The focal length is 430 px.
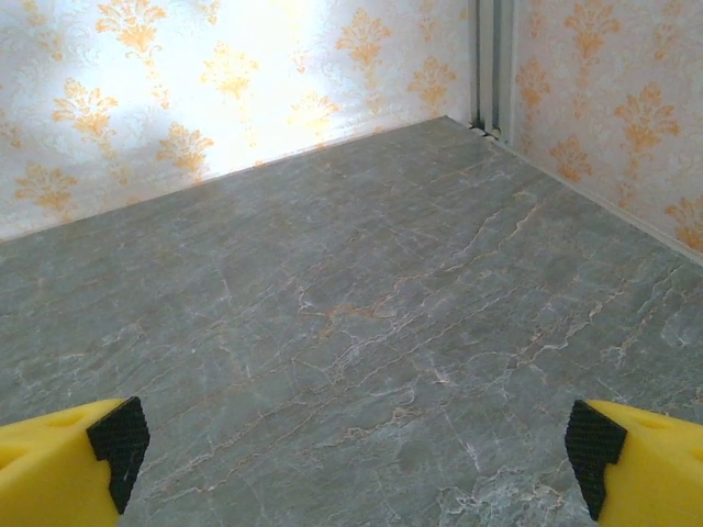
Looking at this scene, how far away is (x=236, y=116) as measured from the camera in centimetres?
45.3

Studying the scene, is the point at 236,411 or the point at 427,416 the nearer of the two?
the point at 427,416

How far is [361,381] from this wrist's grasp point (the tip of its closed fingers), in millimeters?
132

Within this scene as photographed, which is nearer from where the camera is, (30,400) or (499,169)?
(30,400)

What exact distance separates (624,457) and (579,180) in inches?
16.06

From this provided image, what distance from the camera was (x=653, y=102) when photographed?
12.60 inches

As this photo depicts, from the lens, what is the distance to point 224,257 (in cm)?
33.8

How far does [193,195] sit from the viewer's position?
1.457 feet

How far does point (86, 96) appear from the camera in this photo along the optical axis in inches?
15.90

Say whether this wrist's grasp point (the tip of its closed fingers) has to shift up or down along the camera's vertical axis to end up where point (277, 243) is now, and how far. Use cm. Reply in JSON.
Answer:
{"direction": "up", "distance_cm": 4.9}

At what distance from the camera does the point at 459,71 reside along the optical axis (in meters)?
0.497

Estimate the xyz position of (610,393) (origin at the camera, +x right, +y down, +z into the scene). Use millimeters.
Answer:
(115, 61, 193)

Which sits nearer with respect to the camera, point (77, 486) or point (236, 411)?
point (77, 486)

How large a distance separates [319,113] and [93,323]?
308 millimetres

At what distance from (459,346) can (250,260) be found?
175 millimetres

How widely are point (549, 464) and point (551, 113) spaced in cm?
36.7

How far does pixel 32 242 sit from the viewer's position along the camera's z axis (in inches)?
16.58

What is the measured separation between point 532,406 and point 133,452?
16.7cm

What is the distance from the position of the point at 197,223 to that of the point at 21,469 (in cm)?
34.9

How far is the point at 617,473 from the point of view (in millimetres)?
78

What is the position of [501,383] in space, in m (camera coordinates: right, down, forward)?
(0.070, 0.060, 0.207)

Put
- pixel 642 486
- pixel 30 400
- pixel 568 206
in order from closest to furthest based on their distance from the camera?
pixel 642 486 → pixel 30 400 → pixel 568 206

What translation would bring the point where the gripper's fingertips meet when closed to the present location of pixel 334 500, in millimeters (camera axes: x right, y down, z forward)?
(-9, 64, 83)

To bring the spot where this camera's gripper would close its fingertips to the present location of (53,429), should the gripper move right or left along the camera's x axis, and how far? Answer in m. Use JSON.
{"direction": "left", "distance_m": 0.054}

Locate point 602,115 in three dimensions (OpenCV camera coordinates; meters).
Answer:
(0.215, -0.126, 0.370)

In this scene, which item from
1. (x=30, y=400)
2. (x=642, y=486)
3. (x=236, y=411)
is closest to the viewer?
(x=642, y=486)

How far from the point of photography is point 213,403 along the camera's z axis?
0.742ft
